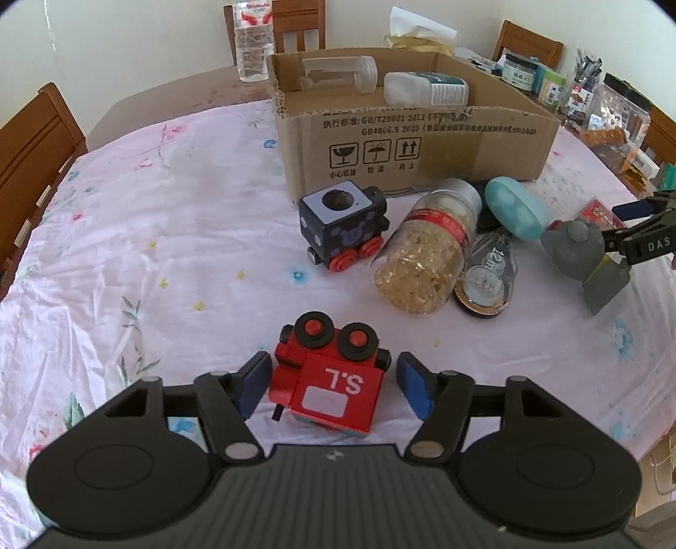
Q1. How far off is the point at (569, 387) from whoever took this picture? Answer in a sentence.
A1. Relative to the camera, the point at (569, 387) sits at a depth of 146 millimetres.

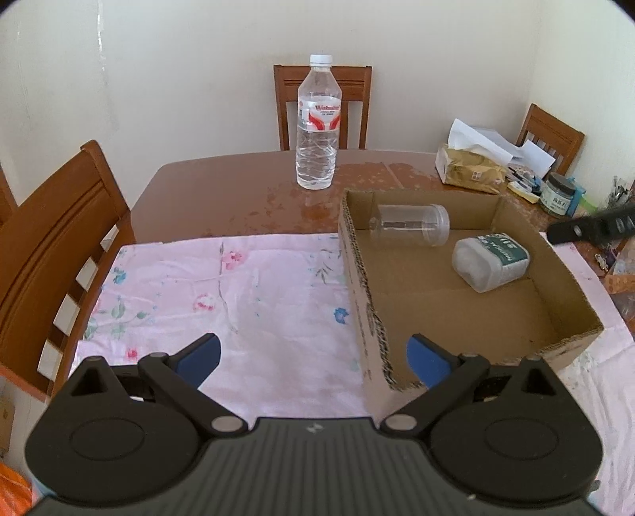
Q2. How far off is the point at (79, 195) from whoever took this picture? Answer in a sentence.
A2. Relative to the camera, the point at (79, 195) sits at a depth of 350 millimetres.

